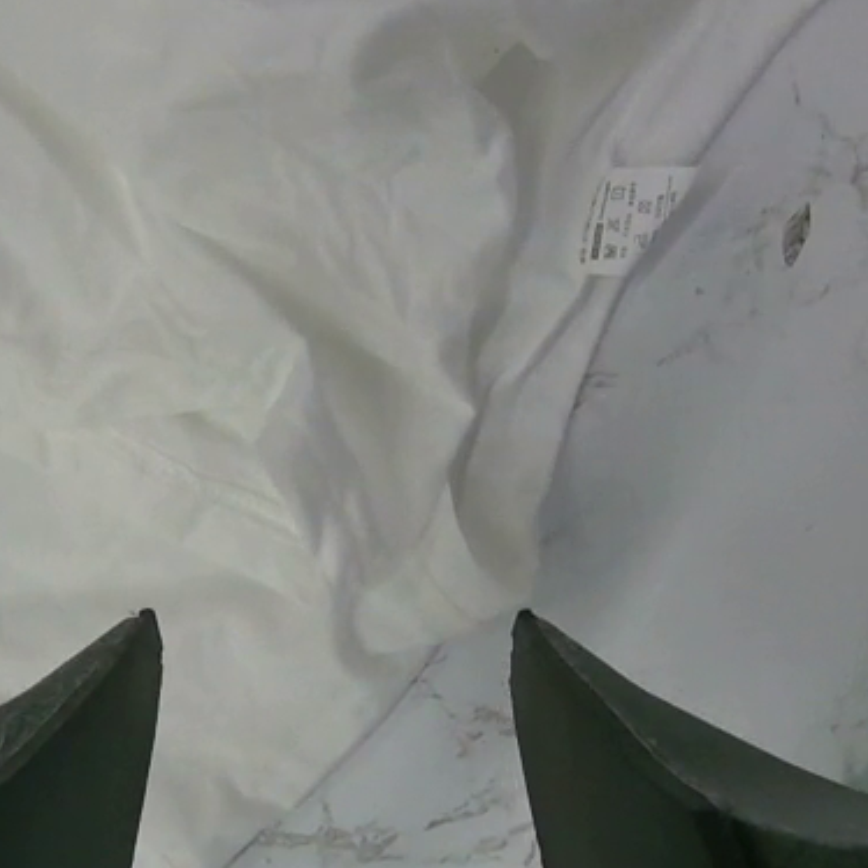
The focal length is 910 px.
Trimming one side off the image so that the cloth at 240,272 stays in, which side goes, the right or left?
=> right
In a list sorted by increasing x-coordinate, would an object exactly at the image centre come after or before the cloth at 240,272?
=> after
